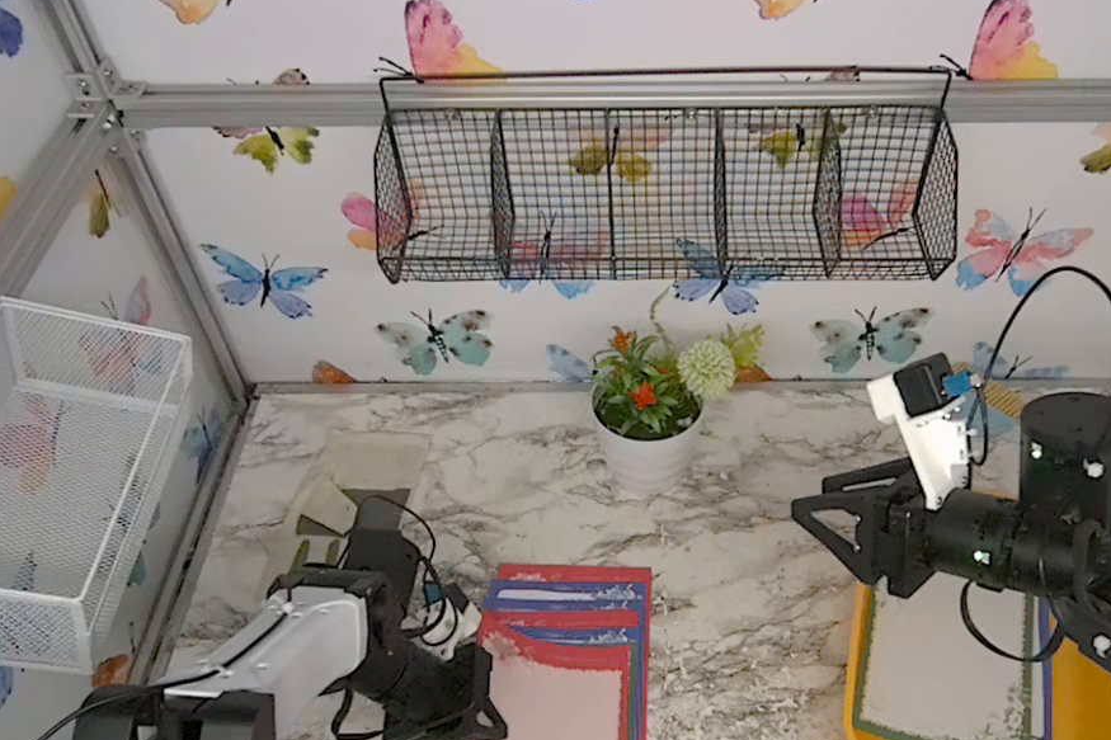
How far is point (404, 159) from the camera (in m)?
0.982
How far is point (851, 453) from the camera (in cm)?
117.1
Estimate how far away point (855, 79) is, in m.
0.957
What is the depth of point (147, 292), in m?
1.076
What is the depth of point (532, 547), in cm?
107.6
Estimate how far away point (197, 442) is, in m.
1.208
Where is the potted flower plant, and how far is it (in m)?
(649, 395), 1.012 m
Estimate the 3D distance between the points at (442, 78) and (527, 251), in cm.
22.1
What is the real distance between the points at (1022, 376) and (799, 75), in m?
0.540
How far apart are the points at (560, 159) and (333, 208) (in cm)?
27.2
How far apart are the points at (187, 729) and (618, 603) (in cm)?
57.1
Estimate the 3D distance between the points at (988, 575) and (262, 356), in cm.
97.9
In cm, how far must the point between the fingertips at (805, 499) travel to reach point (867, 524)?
8.2
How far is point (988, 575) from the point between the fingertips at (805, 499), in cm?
14.4
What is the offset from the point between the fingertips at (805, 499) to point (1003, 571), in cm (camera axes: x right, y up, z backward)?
10.8, -4.3, 9.4
